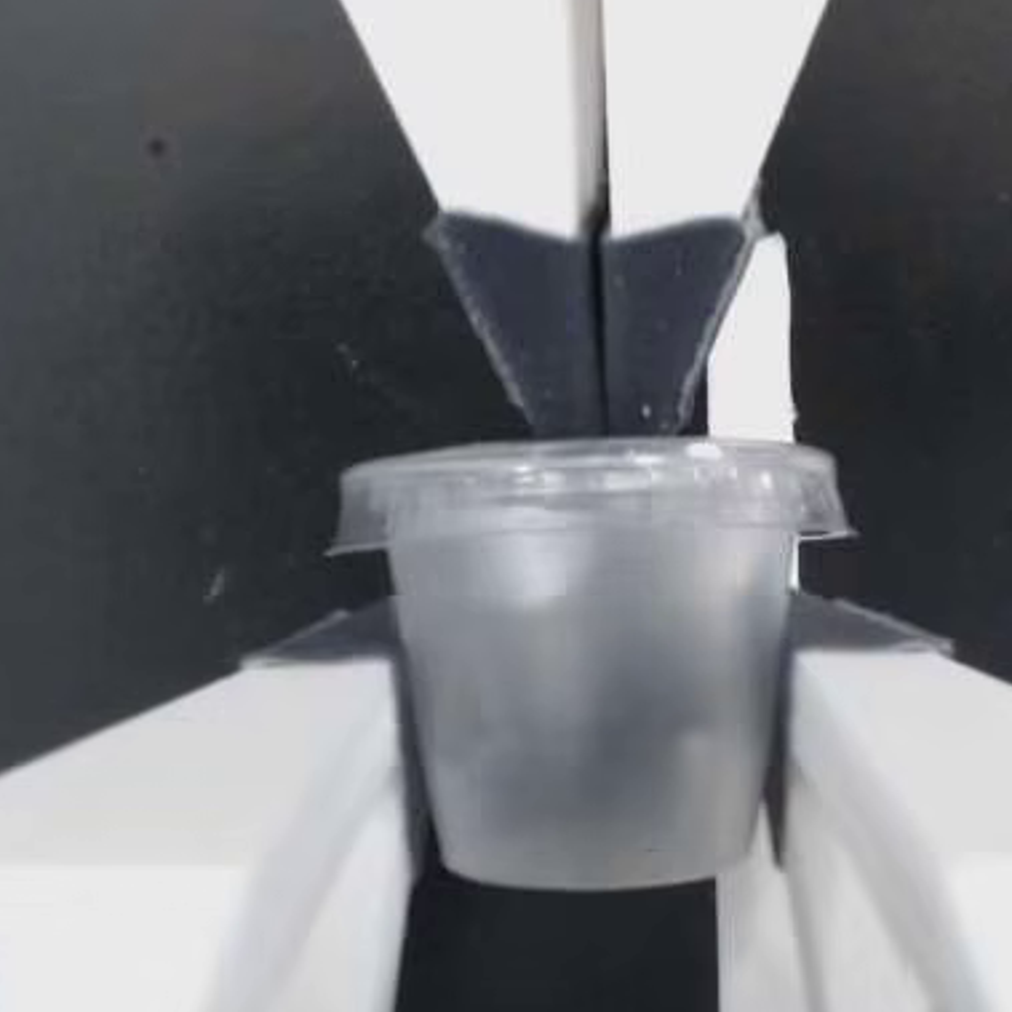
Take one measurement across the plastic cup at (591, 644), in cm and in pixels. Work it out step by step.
Real size ≈ 2.8 cm
Opposite edges: (591, 441), (591, 887)
Size in the image = 887 - 441 = 446 px
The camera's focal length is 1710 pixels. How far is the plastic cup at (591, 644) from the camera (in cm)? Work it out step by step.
Distance = focal length × real size / size in the image = 1710 × 2.8 / 446 = 10.7 cm
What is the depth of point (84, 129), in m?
0.186
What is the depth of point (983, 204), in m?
0.177
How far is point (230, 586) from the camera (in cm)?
16.6
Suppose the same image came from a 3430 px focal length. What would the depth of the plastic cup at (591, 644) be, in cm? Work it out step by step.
Distance = focal length × real size / size in the image = 3430 × 2.8 / 446 = 21.5 cm
